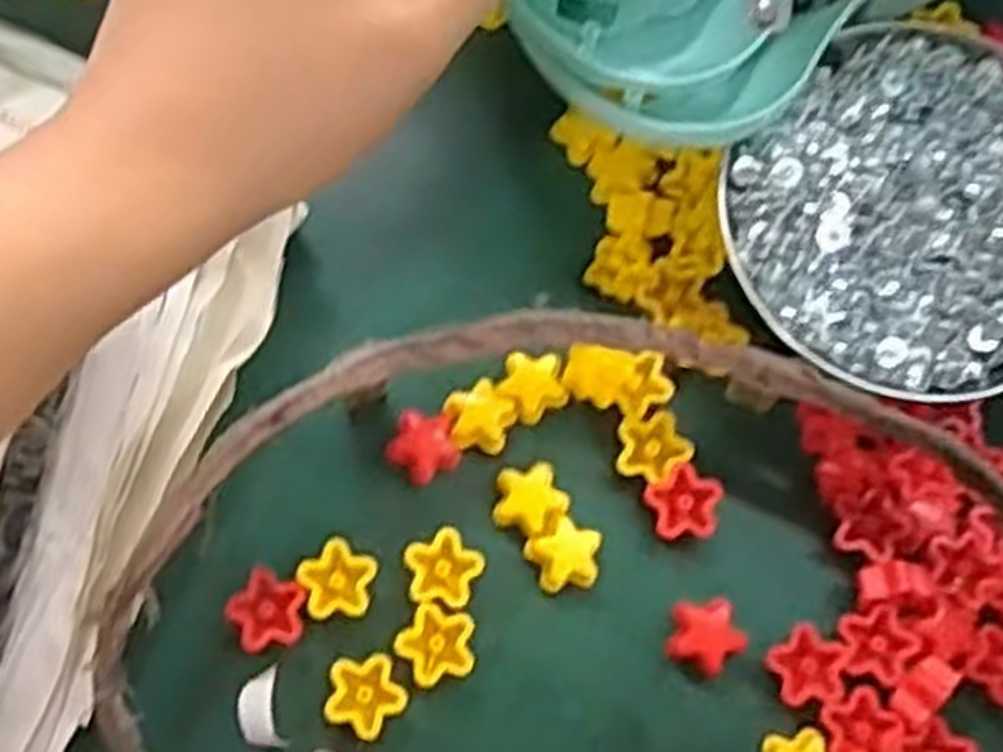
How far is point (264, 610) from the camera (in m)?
0.395
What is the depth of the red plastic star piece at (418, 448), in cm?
41.6
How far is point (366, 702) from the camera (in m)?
0.388
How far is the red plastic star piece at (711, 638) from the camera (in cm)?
39.7
